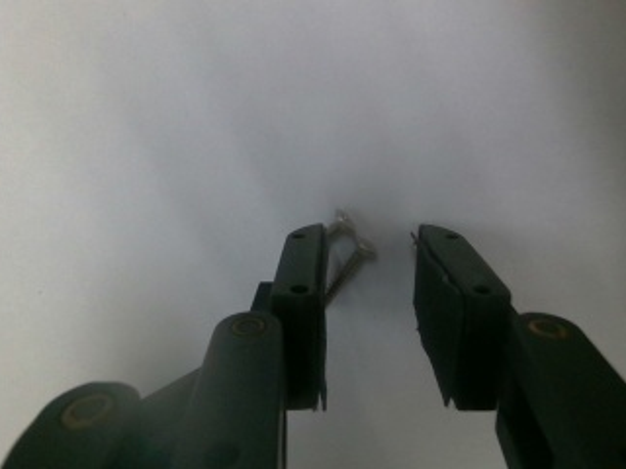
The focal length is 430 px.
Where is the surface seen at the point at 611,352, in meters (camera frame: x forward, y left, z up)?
(0.108, -0.079, -0.031)

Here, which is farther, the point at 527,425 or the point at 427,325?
the point at 427,325

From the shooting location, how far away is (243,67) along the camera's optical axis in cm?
10.9

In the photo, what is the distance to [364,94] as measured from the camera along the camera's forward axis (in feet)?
0.348

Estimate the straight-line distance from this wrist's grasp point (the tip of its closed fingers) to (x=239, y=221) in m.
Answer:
0.036

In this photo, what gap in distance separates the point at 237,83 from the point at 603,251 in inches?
4.05

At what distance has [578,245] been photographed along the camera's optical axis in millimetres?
105

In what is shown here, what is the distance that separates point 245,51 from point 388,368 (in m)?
0.093

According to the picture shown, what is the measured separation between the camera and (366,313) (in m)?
0.117

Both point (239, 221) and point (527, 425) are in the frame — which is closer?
point (527, 425)

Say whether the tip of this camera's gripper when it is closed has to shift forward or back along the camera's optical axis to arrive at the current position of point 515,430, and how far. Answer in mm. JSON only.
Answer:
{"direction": "back", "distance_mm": 50}

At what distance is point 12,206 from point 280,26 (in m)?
0.092

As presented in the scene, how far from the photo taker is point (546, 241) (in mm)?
106

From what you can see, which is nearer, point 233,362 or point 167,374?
point 233,362

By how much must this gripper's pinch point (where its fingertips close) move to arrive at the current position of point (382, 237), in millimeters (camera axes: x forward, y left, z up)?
(0, -4, 6)

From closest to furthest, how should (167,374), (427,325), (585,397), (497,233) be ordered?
1. (585,397)
2. (427,325)
3. (497,233)
4. (167,374)

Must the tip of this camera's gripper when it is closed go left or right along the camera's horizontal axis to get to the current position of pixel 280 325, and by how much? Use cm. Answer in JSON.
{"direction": "left", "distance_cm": 2.0}

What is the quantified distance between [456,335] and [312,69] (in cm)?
7.4

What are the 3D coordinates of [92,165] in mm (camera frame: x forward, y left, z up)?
(120, 61, 19)

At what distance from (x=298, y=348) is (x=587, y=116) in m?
0.088

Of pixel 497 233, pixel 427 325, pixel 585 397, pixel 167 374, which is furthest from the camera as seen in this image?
pixel 167 374

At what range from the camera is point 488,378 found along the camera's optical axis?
0.069 meters

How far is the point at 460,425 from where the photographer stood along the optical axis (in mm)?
119

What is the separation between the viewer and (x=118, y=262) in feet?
0.410

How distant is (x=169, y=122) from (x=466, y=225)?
8.3cm

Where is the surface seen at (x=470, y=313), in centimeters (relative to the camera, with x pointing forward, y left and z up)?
(6.6, -2.5, -1.3)

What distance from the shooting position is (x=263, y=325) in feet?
0.227
